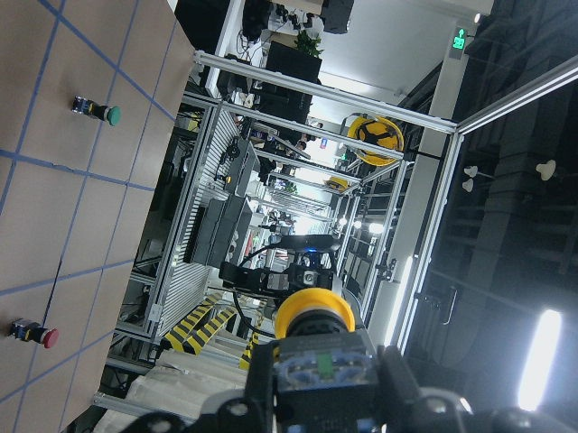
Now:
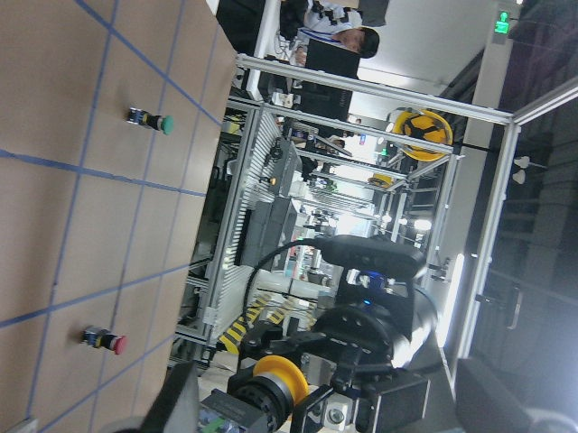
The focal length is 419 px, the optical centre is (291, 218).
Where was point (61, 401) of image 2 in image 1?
out of view
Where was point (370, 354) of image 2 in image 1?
moved
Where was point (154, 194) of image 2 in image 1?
[99, 186]
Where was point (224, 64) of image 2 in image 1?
[180, 59]
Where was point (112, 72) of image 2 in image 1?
[56, 59]
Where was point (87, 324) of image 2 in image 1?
[16, 317]
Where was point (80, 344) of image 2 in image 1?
[8, 337]
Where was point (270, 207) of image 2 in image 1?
[224, 205]
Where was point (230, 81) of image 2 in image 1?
[187, 77]
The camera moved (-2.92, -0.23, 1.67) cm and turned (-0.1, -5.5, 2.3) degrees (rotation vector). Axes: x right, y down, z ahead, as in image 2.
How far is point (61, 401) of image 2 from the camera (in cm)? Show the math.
In image 1: out of view, so can't triangulate
Depth by eye ≈ 81.1 cm
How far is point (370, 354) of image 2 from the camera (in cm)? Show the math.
In image 1: it moved, so can't triangulate
Depth by eye ≈ 33.6 cm
